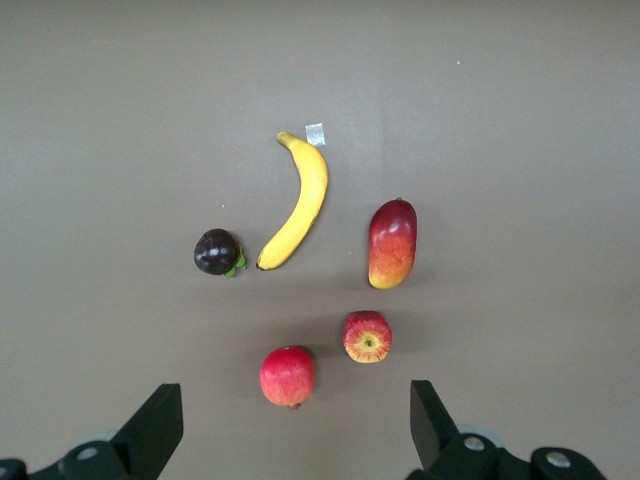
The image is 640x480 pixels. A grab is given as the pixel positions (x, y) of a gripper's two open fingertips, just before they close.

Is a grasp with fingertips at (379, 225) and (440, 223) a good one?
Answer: No

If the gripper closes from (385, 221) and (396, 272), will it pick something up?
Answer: No

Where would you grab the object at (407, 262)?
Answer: [[361, 243], [421, 243]]

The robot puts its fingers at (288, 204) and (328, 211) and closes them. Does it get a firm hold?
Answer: Yes

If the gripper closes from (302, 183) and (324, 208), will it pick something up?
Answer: No

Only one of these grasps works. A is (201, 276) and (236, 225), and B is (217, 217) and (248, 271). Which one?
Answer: A

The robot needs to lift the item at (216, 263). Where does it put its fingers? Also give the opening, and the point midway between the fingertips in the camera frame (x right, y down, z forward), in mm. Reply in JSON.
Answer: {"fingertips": [[204, 224], [234, 279]], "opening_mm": 86, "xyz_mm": [-142, 11, 532]}

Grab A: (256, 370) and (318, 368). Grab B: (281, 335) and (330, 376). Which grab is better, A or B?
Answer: A

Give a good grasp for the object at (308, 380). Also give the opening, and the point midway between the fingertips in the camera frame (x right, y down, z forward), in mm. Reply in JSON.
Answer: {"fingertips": [[256, 366], [319, 382]], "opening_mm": 90, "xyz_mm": [-49, 181, 538]}

